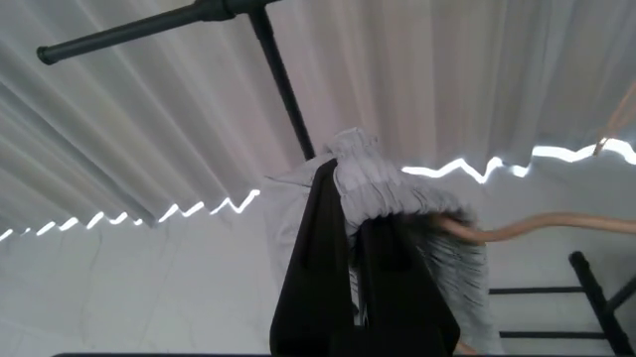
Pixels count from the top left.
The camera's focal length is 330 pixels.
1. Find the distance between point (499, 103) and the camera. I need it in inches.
47.3 in
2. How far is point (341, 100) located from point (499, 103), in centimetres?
59.1 cm
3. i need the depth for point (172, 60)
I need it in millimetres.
1172 mm
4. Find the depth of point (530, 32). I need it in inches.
40.0 in
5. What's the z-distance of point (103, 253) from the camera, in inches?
68.5 in
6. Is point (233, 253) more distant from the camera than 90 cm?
Yes
